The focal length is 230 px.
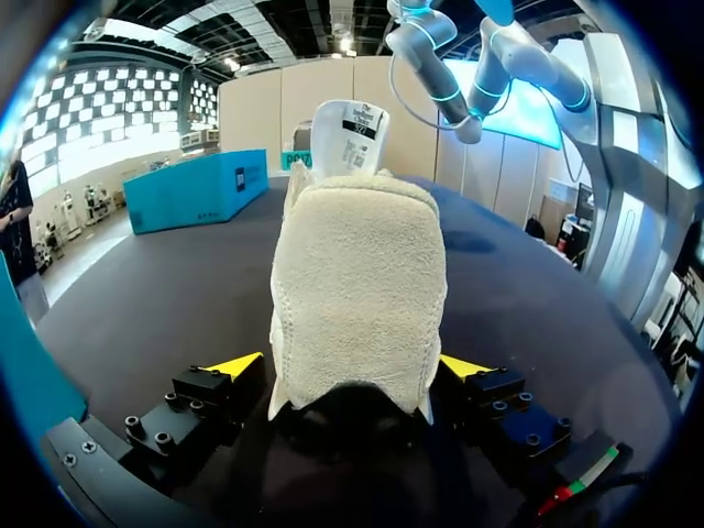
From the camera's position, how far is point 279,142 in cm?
217.7

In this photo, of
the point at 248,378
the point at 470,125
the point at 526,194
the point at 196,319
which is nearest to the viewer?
the point at 248,378

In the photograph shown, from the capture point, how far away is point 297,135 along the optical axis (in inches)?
65.06

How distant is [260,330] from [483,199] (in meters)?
2.647

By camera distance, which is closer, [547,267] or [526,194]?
[547,267]

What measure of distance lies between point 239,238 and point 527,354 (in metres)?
0.403

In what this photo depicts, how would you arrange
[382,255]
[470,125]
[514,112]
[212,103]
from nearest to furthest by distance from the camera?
1. [382,255]
2. [470,125]
3. [514,112]
4. [212,103]

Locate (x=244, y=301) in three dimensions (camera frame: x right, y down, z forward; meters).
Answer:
(-0.101, 0.031, 0.206)

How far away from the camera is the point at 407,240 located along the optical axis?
2.08 inches

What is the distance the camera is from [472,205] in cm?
58.4

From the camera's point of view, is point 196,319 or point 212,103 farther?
point 212,103

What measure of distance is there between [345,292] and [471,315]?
0.180m

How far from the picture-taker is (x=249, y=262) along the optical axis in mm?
274

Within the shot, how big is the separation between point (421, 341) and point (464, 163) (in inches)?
94.23

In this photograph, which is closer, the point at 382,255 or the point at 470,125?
the point at 382,255

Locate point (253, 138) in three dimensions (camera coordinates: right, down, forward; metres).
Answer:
(-1.091, -1.482, 2.161)

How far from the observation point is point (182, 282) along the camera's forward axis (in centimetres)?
23.0

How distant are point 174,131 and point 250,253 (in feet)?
19.522

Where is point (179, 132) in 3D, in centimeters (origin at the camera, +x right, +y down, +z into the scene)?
(-394.6, -317.0, 358.9)

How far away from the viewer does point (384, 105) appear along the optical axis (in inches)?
70.68

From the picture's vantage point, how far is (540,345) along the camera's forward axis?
0.487 ft

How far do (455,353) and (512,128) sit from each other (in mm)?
2022

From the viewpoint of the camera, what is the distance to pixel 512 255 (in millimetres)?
306
